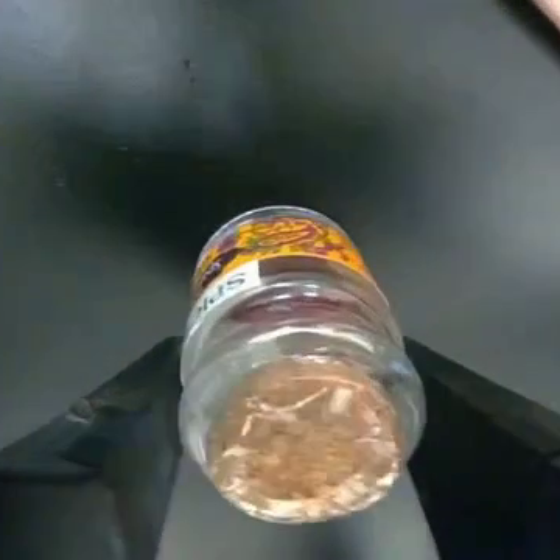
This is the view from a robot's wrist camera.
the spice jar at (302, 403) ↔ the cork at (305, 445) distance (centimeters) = 0.8
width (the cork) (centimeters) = 2.8
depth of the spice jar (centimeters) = 7.2
